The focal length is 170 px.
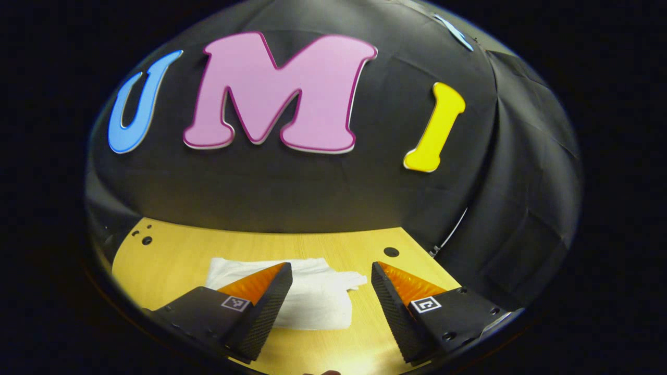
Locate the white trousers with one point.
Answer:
(312,294)

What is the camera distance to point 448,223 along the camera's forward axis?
0.67 m

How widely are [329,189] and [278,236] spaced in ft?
0.81

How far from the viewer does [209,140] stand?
0.812ft

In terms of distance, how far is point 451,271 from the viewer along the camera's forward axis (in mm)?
537

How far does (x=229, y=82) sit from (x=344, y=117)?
235 millimetres

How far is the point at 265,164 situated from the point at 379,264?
295mm

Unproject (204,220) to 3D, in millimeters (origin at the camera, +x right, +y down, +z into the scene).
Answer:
(-384, 98, 378)

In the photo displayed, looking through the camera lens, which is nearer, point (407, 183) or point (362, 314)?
point (362, 314)

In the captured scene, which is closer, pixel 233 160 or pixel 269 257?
pixel 233 160

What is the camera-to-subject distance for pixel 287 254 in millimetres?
426

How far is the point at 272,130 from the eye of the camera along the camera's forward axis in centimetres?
27.8

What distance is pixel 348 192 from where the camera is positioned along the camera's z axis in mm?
421

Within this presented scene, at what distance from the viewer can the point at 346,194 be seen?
42.3 cm

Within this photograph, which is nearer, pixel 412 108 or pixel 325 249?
pixel 412 108

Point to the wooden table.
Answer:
(172, 260)

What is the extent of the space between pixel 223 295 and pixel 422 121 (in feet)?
1.54

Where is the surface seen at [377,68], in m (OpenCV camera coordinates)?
(0.086, -0.275, 0.234)

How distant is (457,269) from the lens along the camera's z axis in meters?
0.51
